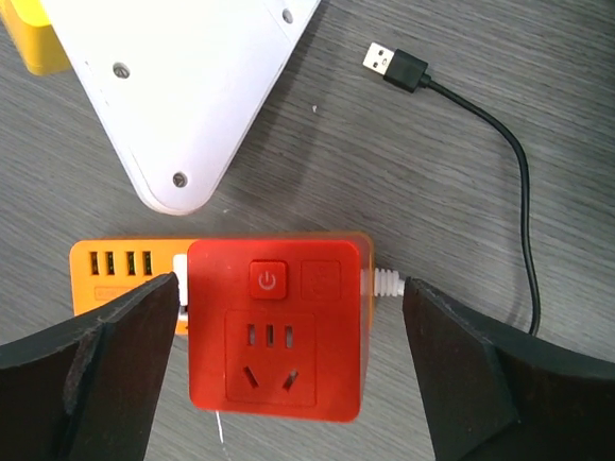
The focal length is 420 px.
Q1. which is deeper the orange socket strip at (120, 271) or the red cube plug at (275, 327)
Answer in a sentence.
A1. Checking the orange socket strip at (120, 271) against the red cube plug at (275, 327), the farther from the camera turns out to be the orange socket strip.

Q2. camera-to-spot at (345, 123) minus camera-to-spot at (351, 359)? Answer in a sentence.
A2. With the spot at (351, 359) set to zero depth, the spot at (345, 123) sits at 8.5 centimeters.

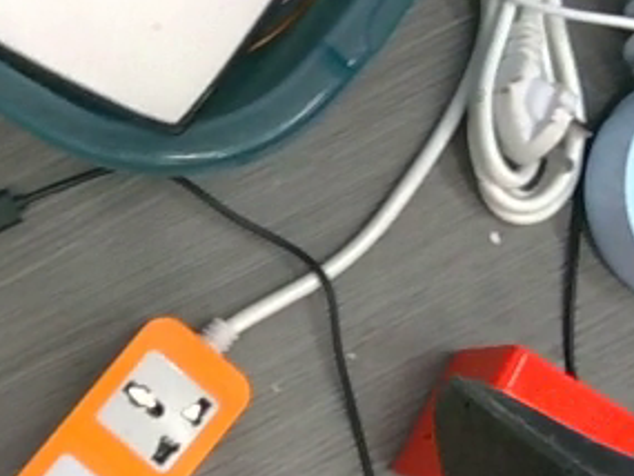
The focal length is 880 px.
Q3. which is deeper the spot at (426, 30) or the spot at (54, 405)
Answer in a sentence.
A3. Checking the spot at (426, 30) against the spot at (54, 405), the farther from the camera turns out to be the spot at (426, 30).

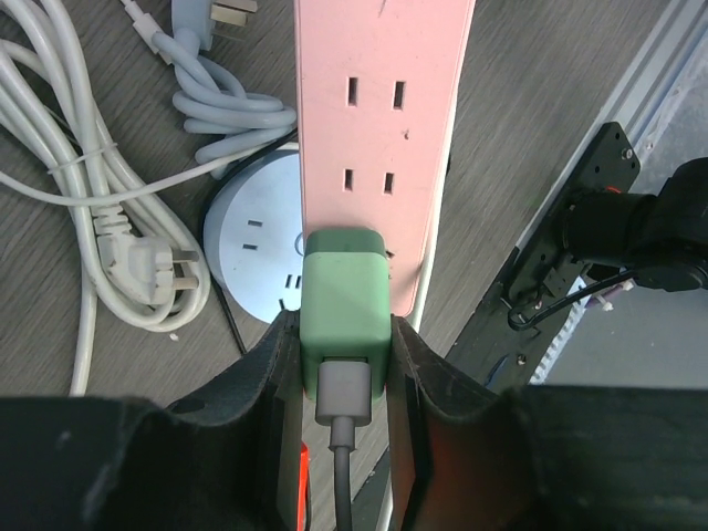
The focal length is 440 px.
Q4. which is deeper the spot at (636, 207) or the boxy green plastic plug at (345, 300)
Answer in a sentence.
A4. Checking the spot at (636, 207) against the boxy green plastic plug at (345, 300), the farther from the camera turns out to be the spot at (636, 207).

